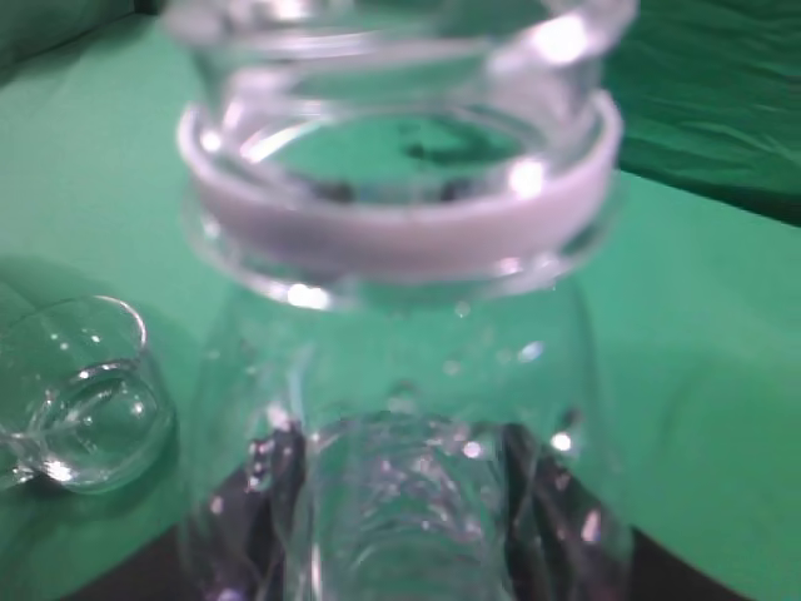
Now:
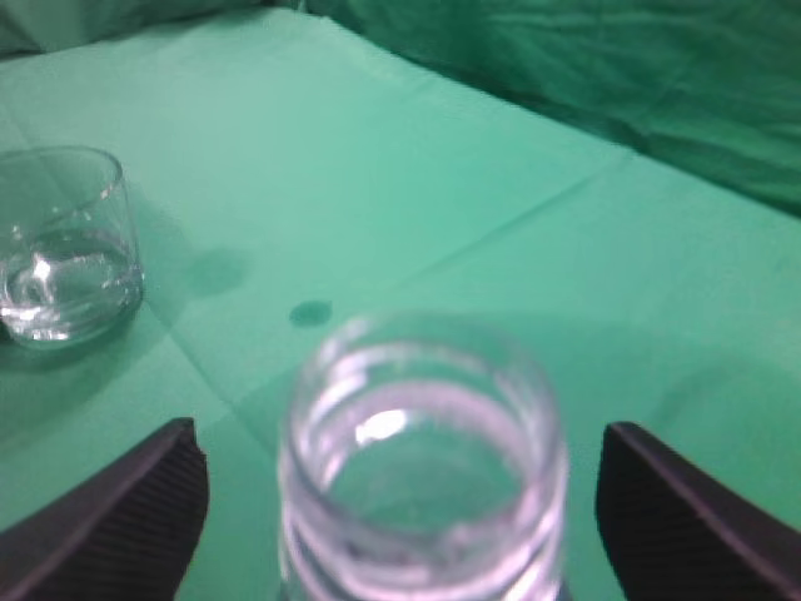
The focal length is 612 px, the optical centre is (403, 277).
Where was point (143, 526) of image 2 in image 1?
on the gripper
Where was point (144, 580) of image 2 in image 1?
on the gripper
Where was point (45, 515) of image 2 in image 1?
on the gripper
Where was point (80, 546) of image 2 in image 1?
on the gripper
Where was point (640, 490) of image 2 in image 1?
on the gripper
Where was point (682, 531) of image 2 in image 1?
on the gripper
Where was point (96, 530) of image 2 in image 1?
on the gripper
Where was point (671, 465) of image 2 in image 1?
on the gripper
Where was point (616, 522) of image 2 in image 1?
on the gripper
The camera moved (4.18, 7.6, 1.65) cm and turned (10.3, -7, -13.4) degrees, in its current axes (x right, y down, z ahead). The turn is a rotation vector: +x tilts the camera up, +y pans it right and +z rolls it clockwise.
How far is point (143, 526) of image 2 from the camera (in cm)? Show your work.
Match in image 1: it moves with the camera, so can't triangulate
Depth ≈ 9.2 cm
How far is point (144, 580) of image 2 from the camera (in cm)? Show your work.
Match in image 1: it moves with the camera, so can't triangulate
Depth ≈ 9.3 cm
